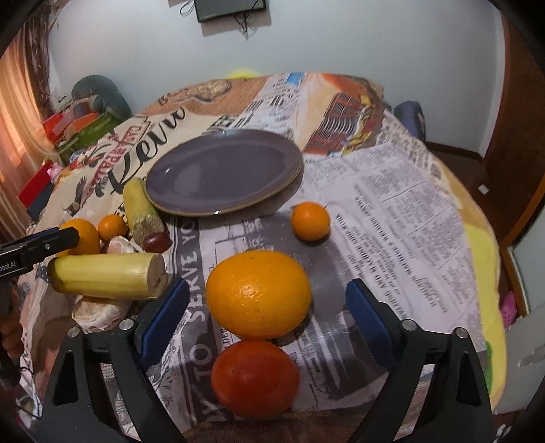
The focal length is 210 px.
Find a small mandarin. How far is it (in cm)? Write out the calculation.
Position in the image: (311, 221)
Edge pixels: (305, 202), (316, 242)
Size in pixels = √((316 - 305)² + (242 - 202)²) = 41 px
True size ≈ 3.5 cm
Distance = focal length · true size / size in pixels = 210 · 3.5 / 41 = 17.9 cm
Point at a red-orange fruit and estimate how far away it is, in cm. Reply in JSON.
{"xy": [255, 377], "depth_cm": 8.3}
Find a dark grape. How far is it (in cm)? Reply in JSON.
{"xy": [157, 241], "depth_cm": 18.1}
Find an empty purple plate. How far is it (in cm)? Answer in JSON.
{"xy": [221, 170], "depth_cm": 25.8}
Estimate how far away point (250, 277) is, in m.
0.110
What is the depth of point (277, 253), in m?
0.131
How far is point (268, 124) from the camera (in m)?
0.344
